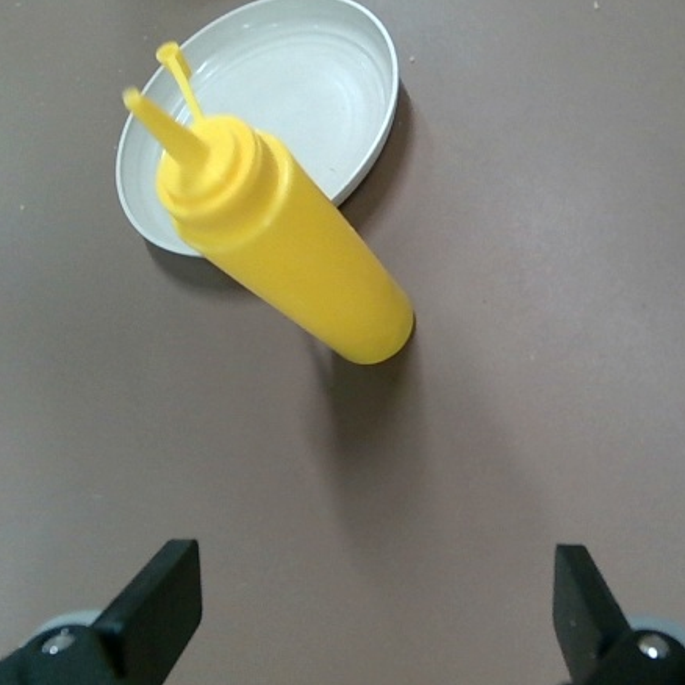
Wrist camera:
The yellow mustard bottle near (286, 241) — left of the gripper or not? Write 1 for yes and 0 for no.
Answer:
1
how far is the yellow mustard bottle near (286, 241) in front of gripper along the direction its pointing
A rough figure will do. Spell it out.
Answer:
Five centimetres
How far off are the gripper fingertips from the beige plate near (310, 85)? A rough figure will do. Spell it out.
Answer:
Thirty-three centimetres
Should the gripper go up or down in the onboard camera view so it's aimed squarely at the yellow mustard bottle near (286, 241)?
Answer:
Up
